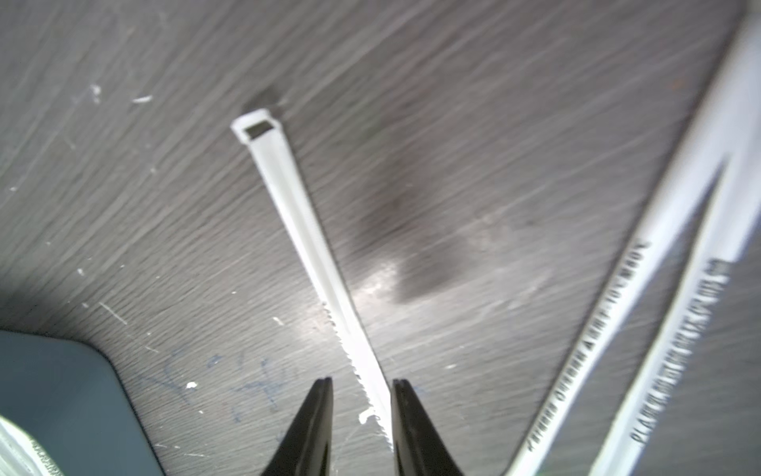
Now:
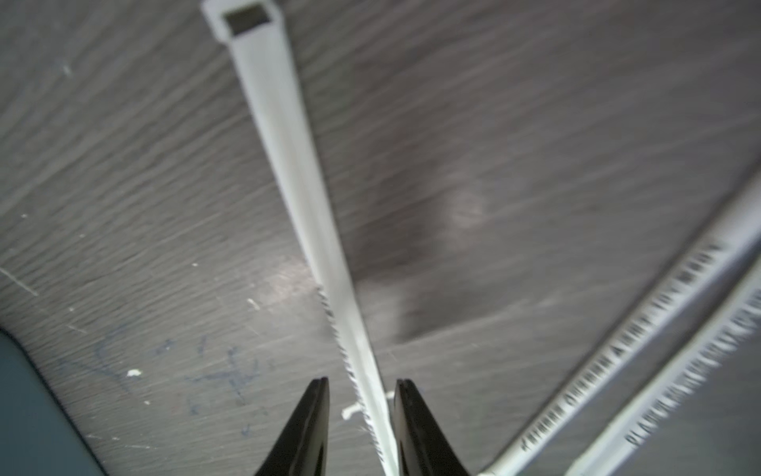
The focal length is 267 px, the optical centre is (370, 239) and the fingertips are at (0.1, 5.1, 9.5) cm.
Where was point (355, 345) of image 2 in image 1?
[360, 352]
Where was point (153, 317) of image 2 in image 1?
[205, 337]
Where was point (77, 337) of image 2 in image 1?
[152, 356]
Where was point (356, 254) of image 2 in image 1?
[351, 275]
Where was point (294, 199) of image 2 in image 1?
[299, 239]
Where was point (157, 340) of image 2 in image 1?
[208, 355]
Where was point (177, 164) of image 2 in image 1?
[220, 221]
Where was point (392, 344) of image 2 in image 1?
[391, 350]
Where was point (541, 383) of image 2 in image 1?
[532, 382]
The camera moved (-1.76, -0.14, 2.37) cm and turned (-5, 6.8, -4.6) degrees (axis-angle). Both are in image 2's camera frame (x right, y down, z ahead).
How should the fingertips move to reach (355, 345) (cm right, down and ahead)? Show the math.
Same point in image 1: (360, 352)
Lens distortion: small
Corrected for the turn = (360, 352) rotated by (5, -6.8, 4.6) degrees = (321, 324)
Parallax in x = 321 - 355 = -34 px
Pixels from centre = 321 - 370 = -49 px
Depth = (focal length * move right - pixels from centre * move ahead) / parallax = (267 * (-1.76) - (-49) * 2.37) / (-34) = (-469.92 - (-116.13)) / (-34) = -353.79 / (-34) = 10.4 cm
Right of the camera ~ -0.6 cm
Down from the camera ~ 3.9 cm
Offset = (right, down, depth) - fingertips = (-0.6, 3.9, 10.4) - (0.1, 5.1, 9.5) = (-0.7, -1.2, 0.9) cm
Between the fingers? maybe
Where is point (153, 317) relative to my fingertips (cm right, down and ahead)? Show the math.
Same point in image 1: (205, 337)
Lens distortion: small, but non-square pixels can throw off triangulation
Depth by eye ~ 10.8 cm
Right of the camera ~ -8.8 cm
Down from the camera ~ 3.0 cm
Offset = (right, down, depth) - fingertips = (-8.8, 3.0, 10.8) - (0.1, 5.1, 9.5) = (-8.9, -2.1, 1.3) cm
Between the fingers? no
